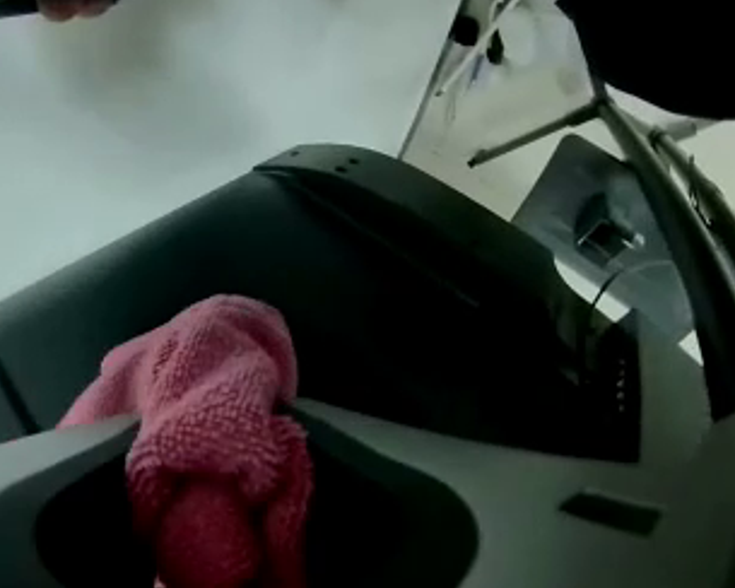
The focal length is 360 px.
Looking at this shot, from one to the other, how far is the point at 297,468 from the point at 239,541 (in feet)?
0.07

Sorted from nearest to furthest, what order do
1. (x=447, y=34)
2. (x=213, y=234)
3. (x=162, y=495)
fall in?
(x=162, y=495) < (x=213, y=234) < (x=447, y=34)

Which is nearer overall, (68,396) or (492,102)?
(68,396)

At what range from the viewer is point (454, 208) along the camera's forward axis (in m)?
0.37

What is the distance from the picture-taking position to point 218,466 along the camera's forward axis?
0.07 metres

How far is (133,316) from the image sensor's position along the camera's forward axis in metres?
0.20

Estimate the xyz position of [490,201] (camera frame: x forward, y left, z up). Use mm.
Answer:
(1319, -439, 307)

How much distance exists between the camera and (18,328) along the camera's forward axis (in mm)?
154

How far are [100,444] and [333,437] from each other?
0.05m

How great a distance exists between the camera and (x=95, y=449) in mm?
61

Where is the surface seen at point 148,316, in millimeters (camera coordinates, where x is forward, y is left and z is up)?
(206, 137, -19)

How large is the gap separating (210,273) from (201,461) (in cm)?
21.1

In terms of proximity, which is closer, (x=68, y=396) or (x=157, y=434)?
(x=157, y=434)

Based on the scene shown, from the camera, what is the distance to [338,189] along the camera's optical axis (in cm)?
35.8

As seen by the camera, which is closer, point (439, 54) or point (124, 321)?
point (124, 321)

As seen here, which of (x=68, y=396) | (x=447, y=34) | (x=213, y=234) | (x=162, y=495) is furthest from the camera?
(x=447, y=34)

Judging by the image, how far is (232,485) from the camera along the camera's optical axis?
0.07 m

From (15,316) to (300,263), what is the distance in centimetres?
22.1

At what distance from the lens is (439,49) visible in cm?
103.0

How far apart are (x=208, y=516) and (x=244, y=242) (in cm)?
25.4

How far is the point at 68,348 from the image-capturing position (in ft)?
0.54

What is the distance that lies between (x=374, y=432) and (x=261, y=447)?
0.03 m

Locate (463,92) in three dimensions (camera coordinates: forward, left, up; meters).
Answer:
(1.116, -0.345, 0.614)
